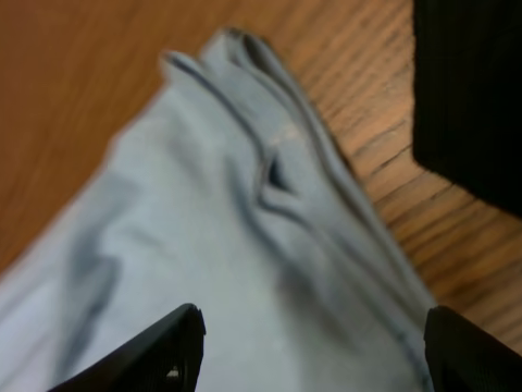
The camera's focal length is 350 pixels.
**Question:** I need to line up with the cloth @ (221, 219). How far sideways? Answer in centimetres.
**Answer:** 4.0 to the left

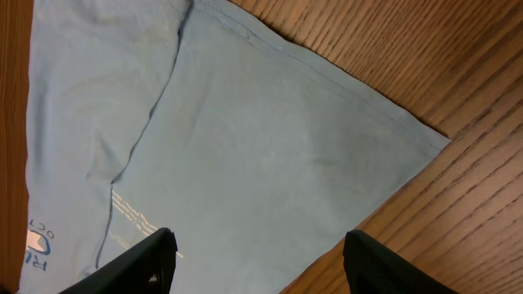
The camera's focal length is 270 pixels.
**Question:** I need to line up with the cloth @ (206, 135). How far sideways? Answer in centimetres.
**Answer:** 4.7 to the left

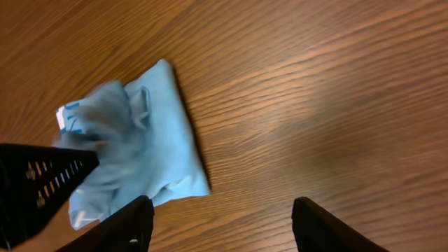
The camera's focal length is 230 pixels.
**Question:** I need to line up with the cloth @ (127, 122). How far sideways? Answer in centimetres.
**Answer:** 13.1 to the left

